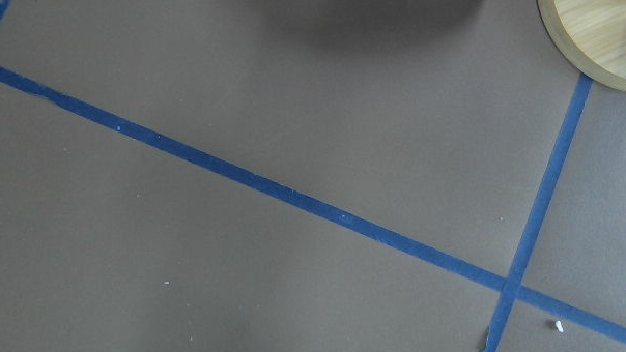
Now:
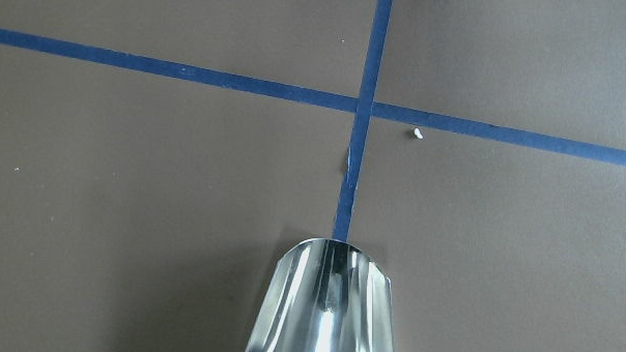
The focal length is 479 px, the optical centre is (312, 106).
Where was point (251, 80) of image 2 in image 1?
[406, 239]
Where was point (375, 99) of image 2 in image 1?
[523, 283]
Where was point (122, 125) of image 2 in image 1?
[275, 260]
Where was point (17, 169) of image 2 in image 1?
[166, 283]
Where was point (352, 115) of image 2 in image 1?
[498, 294]
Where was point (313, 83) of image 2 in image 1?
[465, 254]
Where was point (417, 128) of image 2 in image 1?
[558, 321]
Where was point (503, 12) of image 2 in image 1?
out of view
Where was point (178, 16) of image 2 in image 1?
[347, 162]
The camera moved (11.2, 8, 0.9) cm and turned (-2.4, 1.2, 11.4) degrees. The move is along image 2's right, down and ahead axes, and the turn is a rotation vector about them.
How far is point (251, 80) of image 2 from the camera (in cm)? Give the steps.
Same point in image 1: (406, 239)
Lens distortion: small
Without the rotation = (406, 239) rotated by (2.4, -1.2, -11.4) degrees = (417, 197)
Parallax in x = 417 - 251 = 166 px
Pixels from centre = 417 - 312 = 105 px
Depth = (focal length * move right - pixels from centre * move ahead) / parallax = (479 * 11.2 - 105 * 0.9) / 166 = (5364.8 - 94.5) / 166 = 5270.3 / 166 = 31.7 cm
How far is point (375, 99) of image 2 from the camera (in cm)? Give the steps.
Same point in image 1: (523, 283)
Lens distortion: small
Without the rotation = (523, 283) rotated by (2.4, -1.2, -11.4) degrees = (537, 216)
Parallax in x = 537 - 375 = 162 px
Pixels from centre = 537 - 312 = 225 px
Depth = (focal length * move right - pixels from centre * move ahead) / parallax = (479 * 11.2 - 225 * 0.9) / 162 = (5364.8 - 202.5) / 162 = 5162.3 / 162 = 31.9 cm
